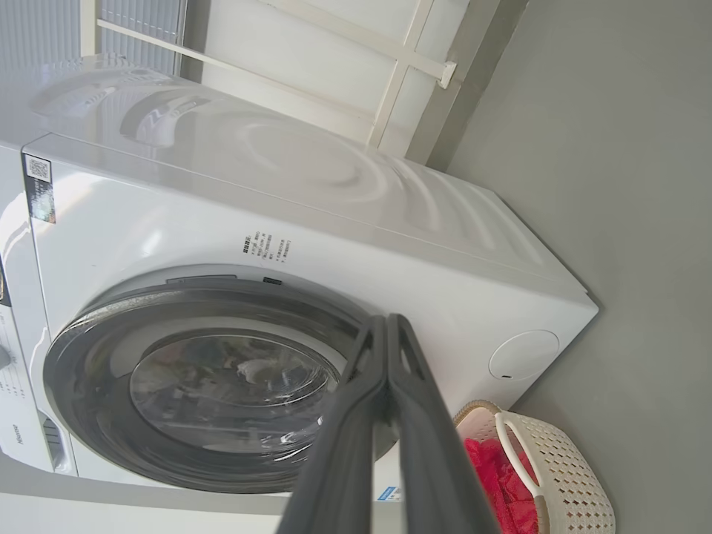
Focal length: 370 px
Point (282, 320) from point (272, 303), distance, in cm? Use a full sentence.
The actual distance between point (282, 320) and point (272, 303) is close to 2.2 centimetres.
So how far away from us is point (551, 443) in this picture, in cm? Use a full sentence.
Point (551, 443) appears at a camera distance of 38.1 centimetres.
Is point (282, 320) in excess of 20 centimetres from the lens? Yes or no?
Yes.
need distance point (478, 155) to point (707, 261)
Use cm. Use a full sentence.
The distance of point (478, 155) from point (707, 261) is about 59.0 centimetres.
